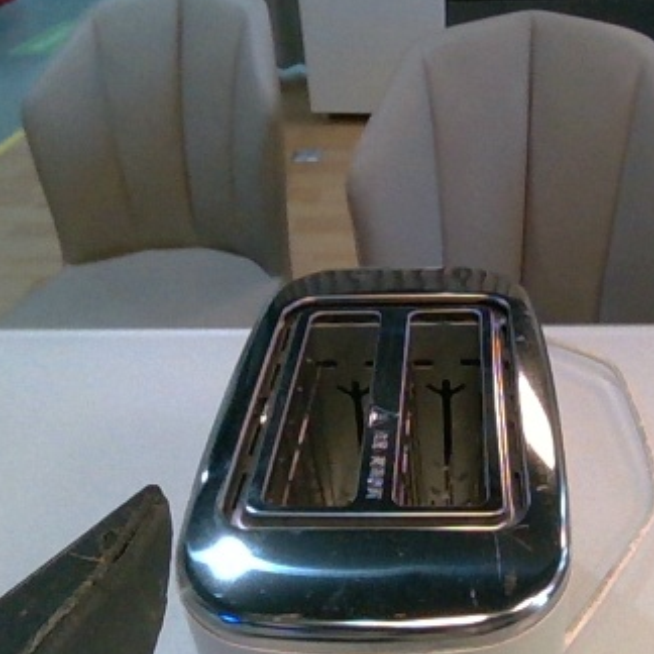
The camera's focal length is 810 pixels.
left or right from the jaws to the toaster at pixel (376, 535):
left
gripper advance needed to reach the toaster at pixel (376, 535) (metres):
0.143
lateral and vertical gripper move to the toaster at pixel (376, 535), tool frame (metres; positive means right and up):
(-0.030, -0.139)
